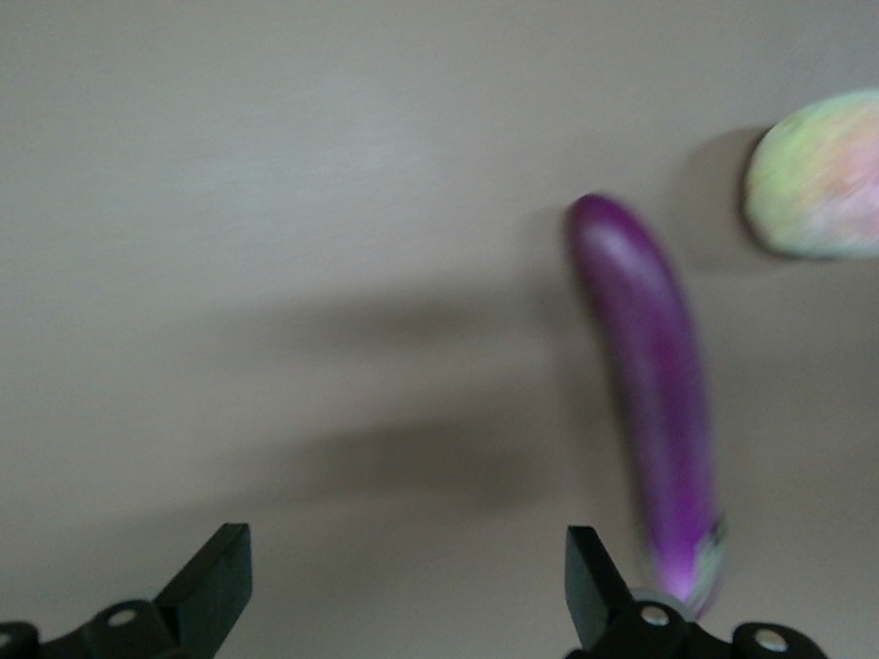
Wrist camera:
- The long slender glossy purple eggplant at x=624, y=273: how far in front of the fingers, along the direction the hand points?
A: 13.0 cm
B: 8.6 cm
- B
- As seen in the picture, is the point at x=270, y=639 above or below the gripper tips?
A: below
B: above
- A
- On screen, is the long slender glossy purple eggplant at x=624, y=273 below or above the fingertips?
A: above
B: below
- A
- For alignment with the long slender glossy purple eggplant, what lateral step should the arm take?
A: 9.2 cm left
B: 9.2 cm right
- B
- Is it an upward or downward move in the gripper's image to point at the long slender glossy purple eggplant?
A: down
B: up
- B
